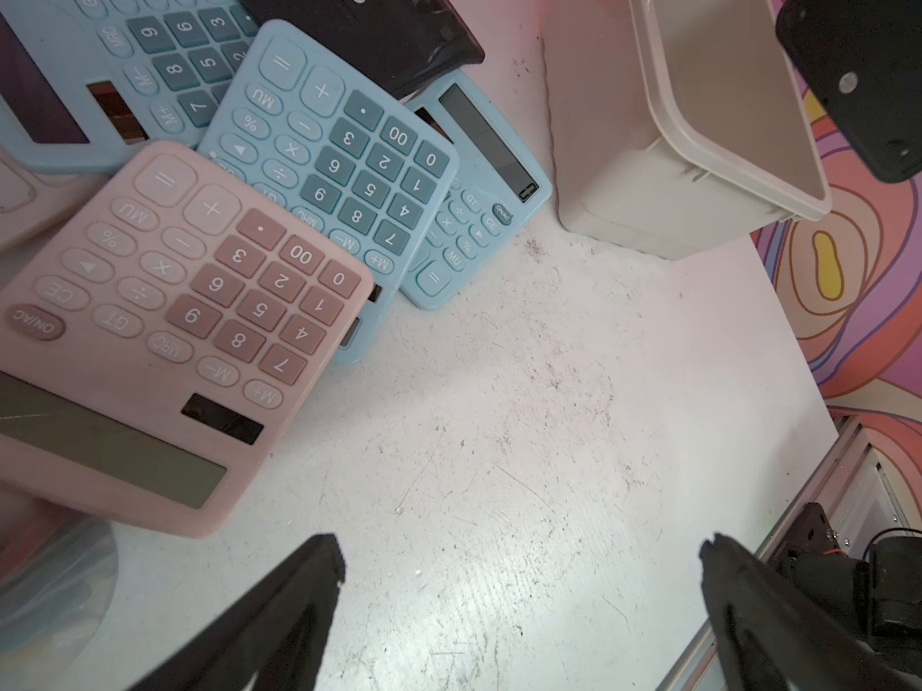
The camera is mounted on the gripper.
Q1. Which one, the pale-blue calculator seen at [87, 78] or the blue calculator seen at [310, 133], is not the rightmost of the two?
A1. The pale-blue calculator

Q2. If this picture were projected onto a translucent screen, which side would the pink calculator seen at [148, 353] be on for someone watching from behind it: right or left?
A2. Right

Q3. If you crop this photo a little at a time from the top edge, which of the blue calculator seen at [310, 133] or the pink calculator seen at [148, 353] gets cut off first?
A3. The blue calculator

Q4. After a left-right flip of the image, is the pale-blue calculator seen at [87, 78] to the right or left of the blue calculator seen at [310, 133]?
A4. Right

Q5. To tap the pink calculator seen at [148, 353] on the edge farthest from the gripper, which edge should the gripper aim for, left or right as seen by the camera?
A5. Left

